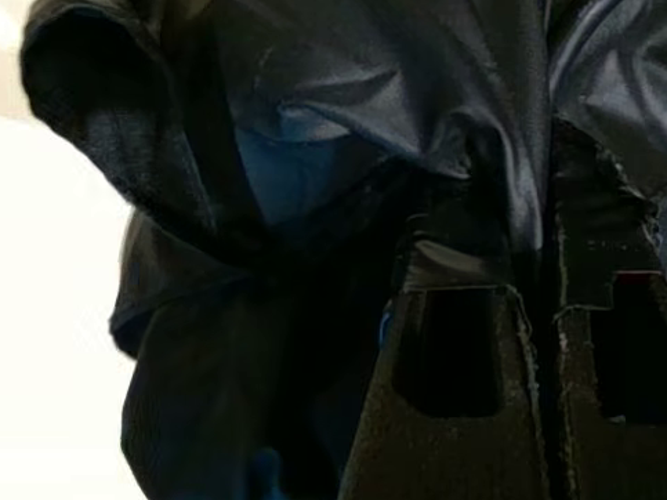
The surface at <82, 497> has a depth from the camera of 46cm.
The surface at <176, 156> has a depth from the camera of 14cm.
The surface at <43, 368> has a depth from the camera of 43cm.
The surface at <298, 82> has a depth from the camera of 13cm.
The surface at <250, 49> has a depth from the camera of 13cm.
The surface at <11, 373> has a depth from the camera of 43cm.
